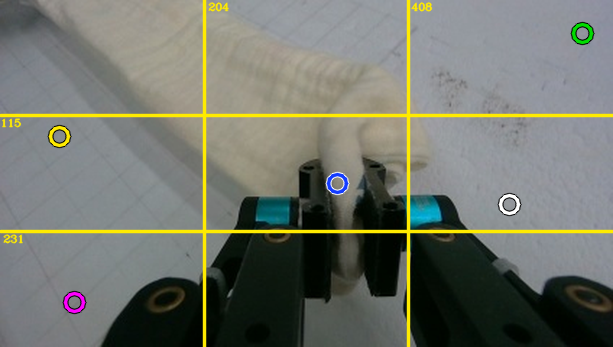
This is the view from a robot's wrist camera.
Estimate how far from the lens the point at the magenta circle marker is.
0.125 m
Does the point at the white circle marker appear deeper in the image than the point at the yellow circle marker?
no
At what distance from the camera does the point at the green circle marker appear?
0.151 m
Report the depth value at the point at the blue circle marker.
0.092 m
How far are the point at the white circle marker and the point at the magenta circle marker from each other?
0.175 m
